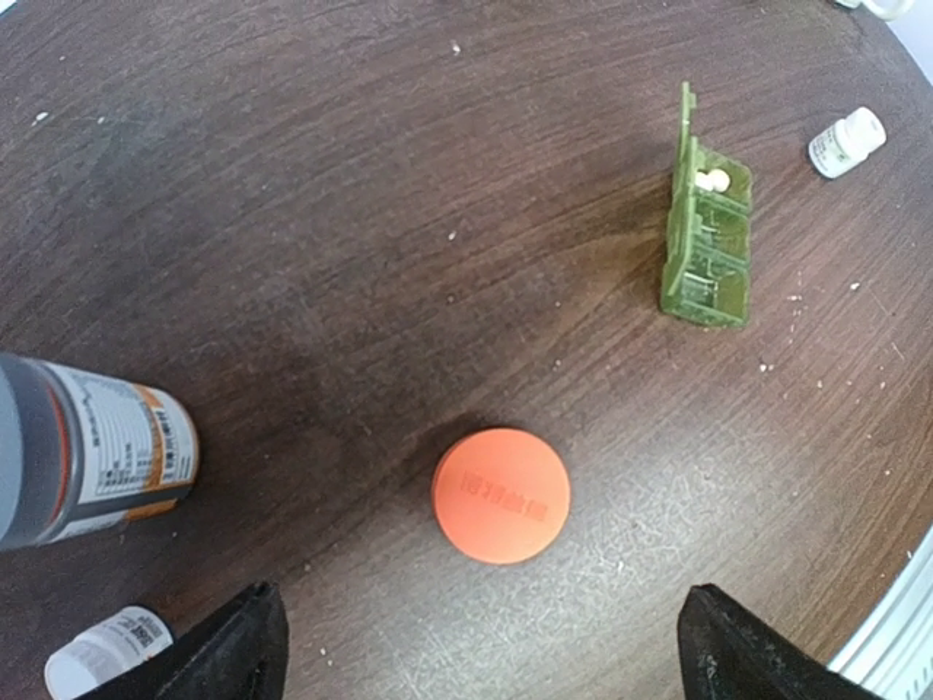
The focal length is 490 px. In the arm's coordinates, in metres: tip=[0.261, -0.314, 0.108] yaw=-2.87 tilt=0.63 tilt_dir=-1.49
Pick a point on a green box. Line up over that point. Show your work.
Green box: pixel (707, 248)
Spot straight below the gripper: (453, 550)
Error right in the image: about 0.112 m
Error up in the image: about 0.126 m
Image right, in the arm's axes = (cos(yaw), sin(yaw)) = (cos(-2.87), sin(-2.87)) = (-0.963, -0.268)
Image up, in the arm's axes = (-sin(yaw), cos(yaw)) = (0.268, -0.963)
Move = error right * image right + error up * image up = 0.112 * (-0.963, -0.268) + 0.126 * (0.268, -0.963) = (-0.074, -0.151) m
New position = tip + move = (0.261, -0.314) + (-0.074, -0.151) = (0.187, -0.465) m
Distance to move = sqrt((-0.074)^2 + (-0.151)^2) = 0.168 m
Lined up before moving (within 0.02 m)? 0.168 >= 0.02, so no
